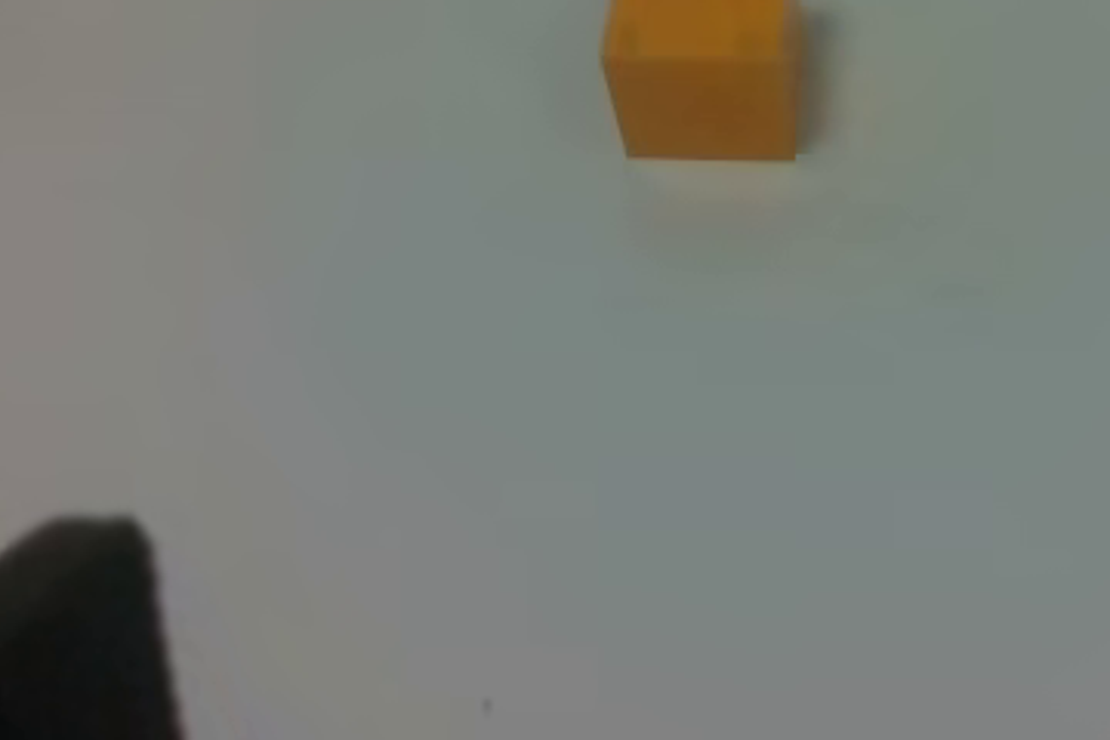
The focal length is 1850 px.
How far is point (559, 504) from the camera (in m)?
0.386
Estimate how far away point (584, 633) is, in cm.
36.8
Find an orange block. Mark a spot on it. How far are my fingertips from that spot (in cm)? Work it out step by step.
Where the fingertips would meet: pixel (861, 593), depth ≈ 12.0 cm
Orange block: pixel (704, 35), depth ≈ 41.1 cm
Ahead = object depth - fingertip depth = 41.1 - 12.0 = 29.1 cm
Right of the fingertips ≈ -2.3 cm
Down from the fingertips ≈ -4.9 cm
Distance = √(ahead² + right² + down²) = √(29.1² + (-2.3)² + (-4.9)²) = 29.6 cm
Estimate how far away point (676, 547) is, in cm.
37.8
